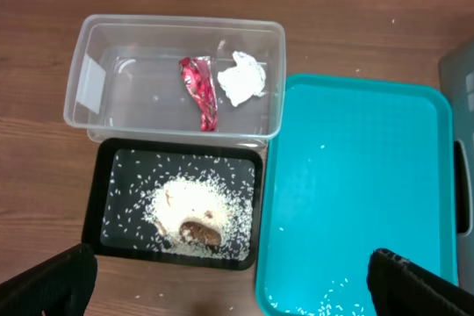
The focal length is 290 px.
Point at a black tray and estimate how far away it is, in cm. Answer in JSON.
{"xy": [114, 145], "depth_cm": 48.0}
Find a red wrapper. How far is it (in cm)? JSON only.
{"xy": [194, 65], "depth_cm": 49.5}
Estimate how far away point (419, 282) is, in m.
0.071
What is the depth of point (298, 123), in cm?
50.1
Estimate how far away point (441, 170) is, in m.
0.475
